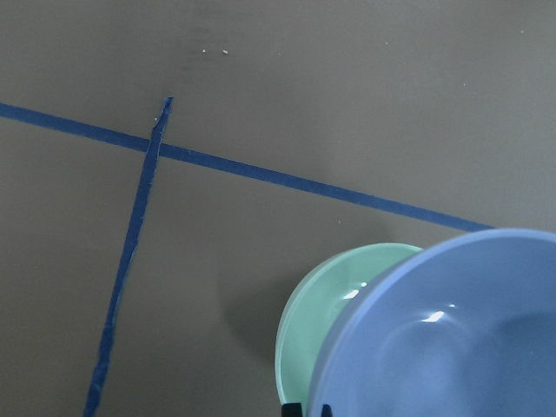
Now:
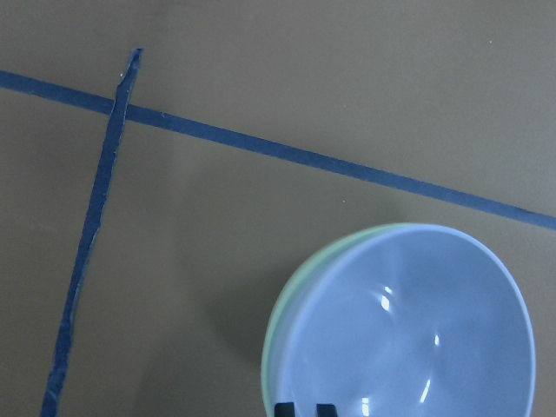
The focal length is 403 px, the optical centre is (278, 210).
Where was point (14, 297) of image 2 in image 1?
[67, 303]
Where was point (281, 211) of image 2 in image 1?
[287, 230]
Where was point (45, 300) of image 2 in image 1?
[92, 305]
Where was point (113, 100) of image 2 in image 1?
[149, 140]
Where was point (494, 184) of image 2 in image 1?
[468, 206]
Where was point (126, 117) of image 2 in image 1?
[159, 154]
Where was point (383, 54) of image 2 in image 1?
[372, 98]
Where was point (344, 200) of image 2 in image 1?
[340, 220]
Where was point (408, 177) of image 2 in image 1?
[394, 201]
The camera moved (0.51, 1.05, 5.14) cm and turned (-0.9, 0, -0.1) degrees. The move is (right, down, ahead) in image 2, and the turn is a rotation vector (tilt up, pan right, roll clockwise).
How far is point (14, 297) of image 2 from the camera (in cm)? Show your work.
Match in image 1: (67, 303)
Lens distortion: small
Corrected for the turn = (67, 303) rotated by (0.9, 0, 0.1) degrees = (68, 296)
Parallax in x = 68 - 14 = 54 px
Pixels from centre = 68 - 278 = -210 px
Depth = (focal length * move right - pixels from centre * move ahead) / parallax = (403 * 0.51 - (-210) * 5.14) / 54 = (205.53 - (-1079.4)) / 54 = 1284.93 / 54 = 23.8 cm
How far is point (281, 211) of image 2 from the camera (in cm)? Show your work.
Match in image 1: (287, 230)
Lens distortion: small
Corrected for the turn = (287, 230) rotated by (0.9, 0, 0.1) degrees = (287, 224)
Parallax in y = 224 - 211 = 13 px
Pixels from centre = 224 - 210 = 14 px
Depth = (focal length * move down - pixels from centre * move ahead) / parallax = (403 * 1.05 - 14 * 5.14) / 13 = (423.15 - 71.96) / 13 = 351.19 / 13 = 27.0 cm
